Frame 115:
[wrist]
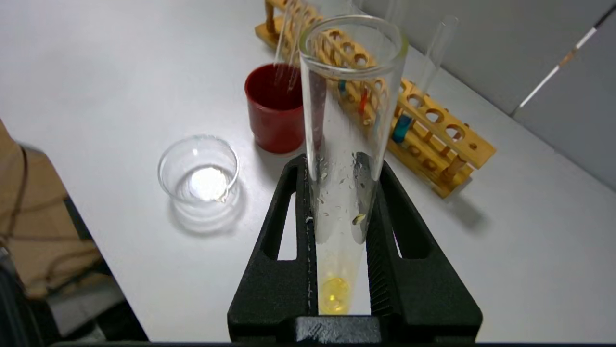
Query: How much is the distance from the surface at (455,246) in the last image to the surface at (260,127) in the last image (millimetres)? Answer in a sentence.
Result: That's roughly 275 millimetres.
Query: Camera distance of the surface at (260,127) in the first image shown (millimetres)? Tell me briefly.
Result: Depth: 374 millimetres.
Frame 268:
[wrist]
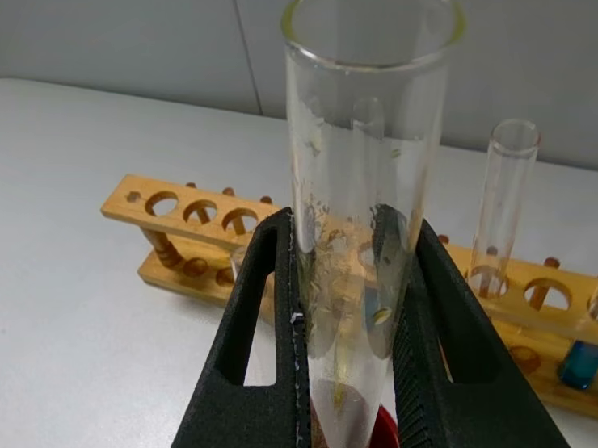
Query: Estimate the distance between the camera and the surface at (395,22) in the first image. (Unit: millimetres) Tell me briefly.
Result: Roughly 574 millimetres from the viewpoint.
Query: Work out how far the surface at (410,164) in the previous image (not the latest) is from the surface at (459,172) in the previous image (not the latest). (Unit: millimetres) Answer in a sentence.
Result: The distance is about 64 millimetres.
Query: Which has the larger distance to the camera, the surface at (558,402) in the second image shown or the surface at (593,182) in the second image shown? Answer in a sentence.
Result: The surface at (593,182) in the second image shown is further away.
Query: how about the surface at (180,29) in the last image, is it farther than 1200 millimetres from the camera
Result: no
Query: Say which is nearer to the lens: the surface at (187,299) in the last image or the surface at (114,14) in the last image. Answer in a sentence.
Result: The surface at (187,299) in the last image is nearer the lens.
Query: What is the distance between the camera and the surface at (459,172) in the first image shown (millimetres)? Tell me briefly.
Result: Roughly 416 millimetres from the viewpoint.
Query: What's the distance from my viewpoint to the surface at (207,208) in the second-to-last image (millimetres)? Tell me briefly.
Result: 370 millimetres, roughly.
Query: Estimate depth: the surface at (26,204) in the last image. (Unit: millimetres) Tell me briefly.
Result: 502 millimetres, roughly.
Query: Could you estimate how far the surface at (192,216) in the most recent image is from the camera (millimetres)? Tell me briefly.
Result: Maybe 373 millimetres.
